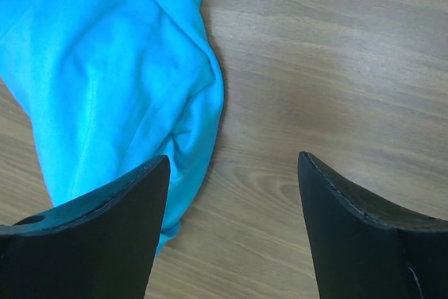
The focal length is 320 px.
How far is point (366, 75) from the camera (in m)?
0.224
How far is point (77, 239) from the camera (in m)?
0.068
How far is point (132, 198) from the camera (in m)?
0.100
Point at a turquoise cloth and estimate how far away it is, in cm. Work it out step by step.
Location: (98, 46)
Opposite edges: (9, 89), (222, 89)
Size in the image = 222 - 9 = 213 px
True size: about 15.6 cm
Depth = focal length * true size / size in the image = 320 * 15.6 / 213 = 23.4 cm
